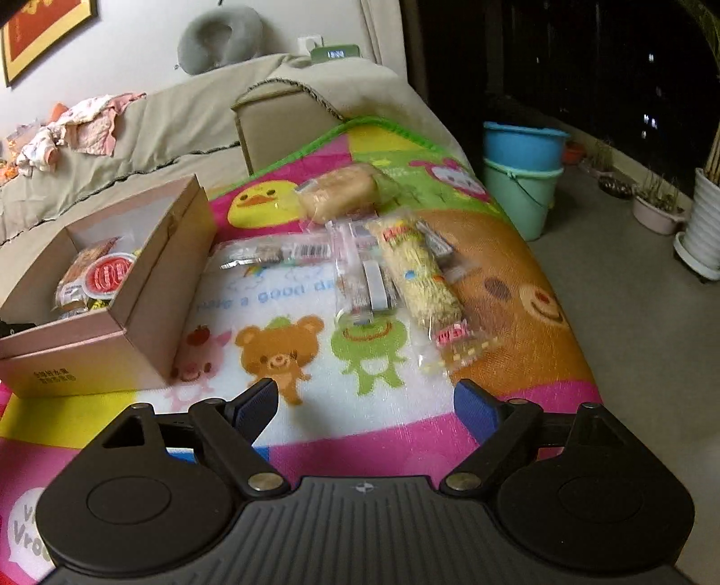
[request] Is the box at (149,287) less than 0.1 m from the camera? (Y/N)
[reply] N
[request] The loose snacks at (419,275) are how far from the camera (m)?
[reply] 0.191
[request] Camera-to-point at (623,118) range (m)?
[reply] 1.491
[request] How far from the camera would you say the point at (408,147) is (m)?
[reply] 0.441
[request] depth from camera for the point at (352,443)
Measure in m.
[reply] 0.147
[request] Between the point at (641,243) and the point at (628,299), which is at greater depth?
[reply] point at (641,243)
